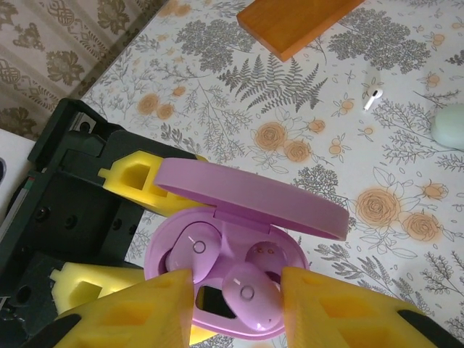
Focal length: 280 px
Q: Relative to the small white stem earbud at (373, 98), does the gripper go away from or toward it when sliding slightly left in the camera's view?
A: away from
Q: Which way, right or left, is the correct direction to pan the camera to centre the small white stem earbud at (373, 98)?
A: right
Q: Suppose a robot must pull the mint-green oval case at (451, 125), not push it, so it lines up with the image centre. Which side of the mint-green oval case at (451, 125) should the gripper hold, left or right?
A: left
